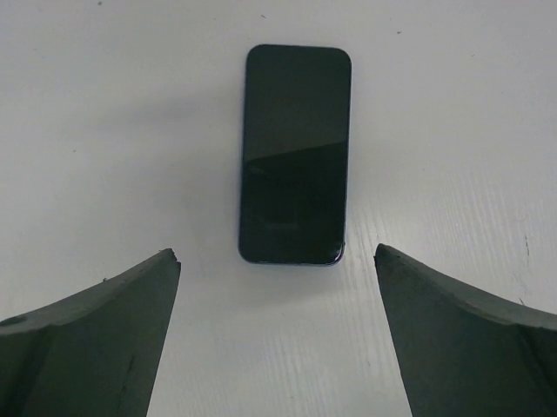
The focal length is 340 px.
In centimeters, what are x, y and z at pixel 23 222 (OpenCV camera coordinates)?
(-17.9, 0.7, 23.5)

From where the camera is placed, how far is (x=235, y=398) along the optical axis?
0.784ft

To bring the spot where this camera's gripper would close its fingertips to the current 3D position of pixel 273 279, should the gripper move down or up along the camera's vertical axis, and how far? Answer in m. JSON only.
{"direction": "down", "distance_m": 0.029}

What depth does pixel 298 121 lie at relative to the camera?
227 millimetres

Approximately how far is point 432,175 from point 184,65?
7.37 inches

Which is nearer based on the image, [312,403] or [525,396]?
[525,396]

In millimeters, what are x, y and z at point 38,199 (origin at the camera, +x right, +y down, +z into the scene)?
(-168, -10, 235)

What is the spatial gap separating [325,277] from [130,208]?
0.470 feet

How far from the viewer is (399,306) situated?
0.120 metres

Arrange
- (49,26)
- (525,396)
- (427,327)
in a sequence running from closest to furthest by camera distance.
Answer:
1. (525,396)
2. (427,327)
3. (49,26)

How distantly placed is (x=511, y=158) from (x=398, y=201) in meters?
0.085

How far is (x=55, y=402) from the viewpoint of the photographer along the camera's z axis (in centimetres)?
7.0

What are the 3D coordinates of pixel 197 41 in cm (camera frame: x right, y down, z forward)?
(-5.6, -11.8, 23.1)

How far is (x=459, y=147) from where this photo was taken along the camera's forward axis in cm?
23.4

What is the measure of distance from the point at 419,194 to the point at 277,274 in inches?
4.49

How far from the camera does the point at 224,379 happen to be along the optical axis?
0.239 metres

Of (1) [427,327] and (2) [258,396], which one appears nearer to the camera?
(1) [427,327]

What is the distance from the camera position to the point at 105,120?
0.764ft

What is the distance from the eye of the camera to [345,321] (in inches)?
9.35

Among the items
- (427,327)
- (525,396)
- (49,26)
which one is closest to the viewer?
(525,396)

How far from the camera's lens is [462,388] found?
8.0 centimetres

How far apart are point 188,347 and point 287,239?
0.105 m

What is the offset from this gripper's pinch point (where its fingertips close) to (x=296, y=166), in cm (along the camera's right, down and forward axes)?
(1.3, -4.9, 7.8)

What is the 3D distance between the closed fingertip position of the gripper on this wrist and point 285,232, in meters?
0.079

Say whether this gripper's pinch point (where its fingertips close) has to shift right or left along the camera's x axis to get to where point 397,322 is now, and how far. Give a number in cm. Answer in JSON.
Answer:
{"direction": "right", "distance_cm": 4.4}

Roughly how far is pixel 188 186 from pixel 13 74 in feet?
0.470
